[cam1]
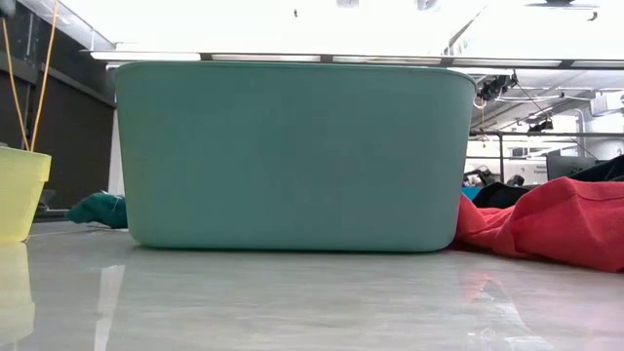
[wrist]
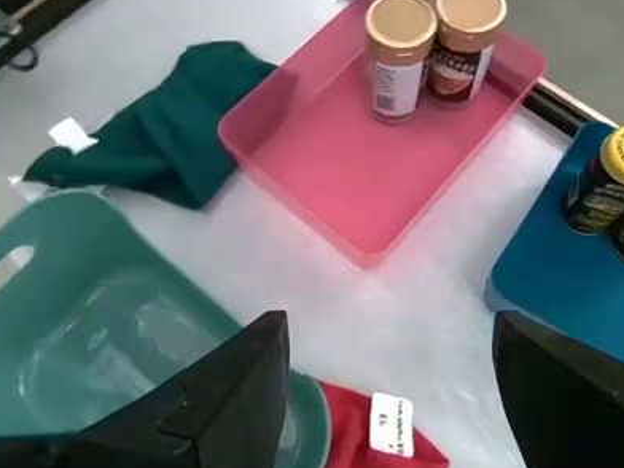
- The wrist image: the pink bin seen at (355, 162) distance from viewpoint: 0.510 m
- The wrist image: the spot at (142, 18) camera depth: 0.607 m
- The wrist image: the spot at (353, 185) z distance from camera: 0.501 m
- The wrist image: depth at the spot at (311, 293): 0.466 m
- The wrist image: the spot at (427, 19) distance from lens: 0.424 m
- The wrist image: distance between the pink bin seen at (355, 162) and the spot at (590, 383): 0.450 m
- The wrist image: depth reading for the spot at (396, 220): 0.483 m
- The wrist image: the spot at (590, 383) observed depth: 0.069 m
